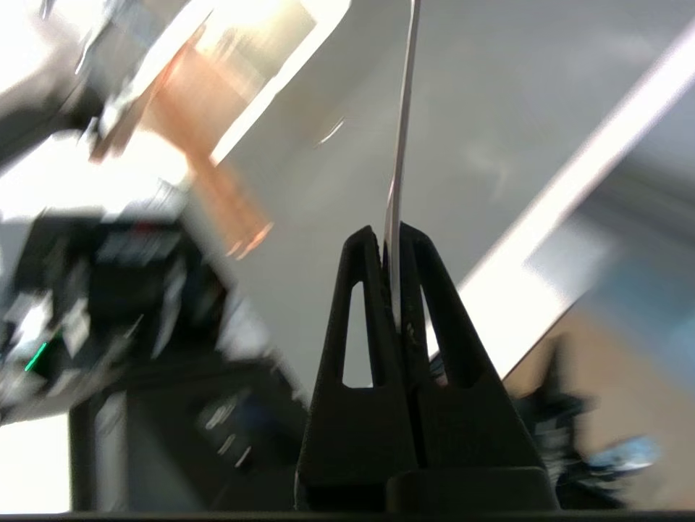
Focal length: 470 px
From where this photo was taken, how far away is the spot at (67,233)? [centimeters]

64.5

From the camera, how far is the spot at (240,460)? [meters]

0.399

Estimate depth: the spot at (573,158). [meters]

0.211

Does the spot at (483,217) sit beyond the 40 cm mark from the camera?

no

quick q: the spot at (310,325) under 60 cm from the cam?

yes

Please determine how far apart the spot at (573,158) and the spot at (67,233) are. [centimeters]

65.3

